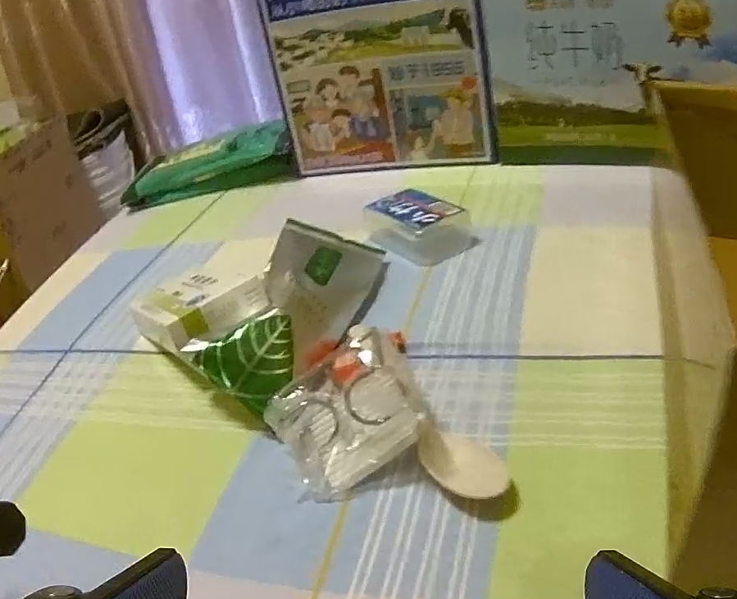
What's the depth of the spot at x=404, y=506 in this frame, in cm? About 28.5 centimeters
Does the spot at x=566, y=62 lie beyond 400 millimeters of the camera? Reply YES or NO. YES
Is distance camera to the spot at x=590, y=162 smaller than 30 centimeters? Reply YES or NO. NO
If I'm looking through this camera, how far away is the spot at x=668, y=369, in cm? About 31.0 centimeters
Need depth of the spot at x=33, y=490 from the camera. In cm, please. About 34.1 centimeters
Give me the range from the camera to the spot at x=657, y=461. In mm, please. About 276 millimeters
